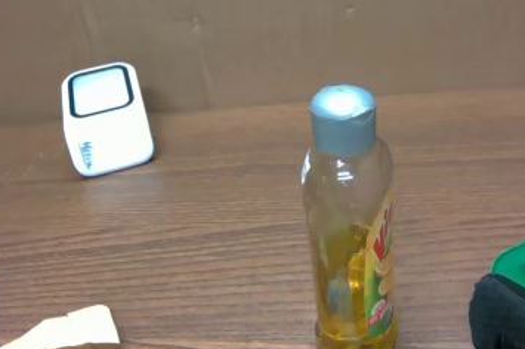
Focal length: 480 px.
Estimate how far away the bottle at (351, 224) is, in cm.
24.6
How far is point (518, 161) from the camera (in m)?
0.44
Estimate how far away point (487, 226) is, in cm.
36.8
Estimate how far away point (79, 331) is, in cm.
31.0
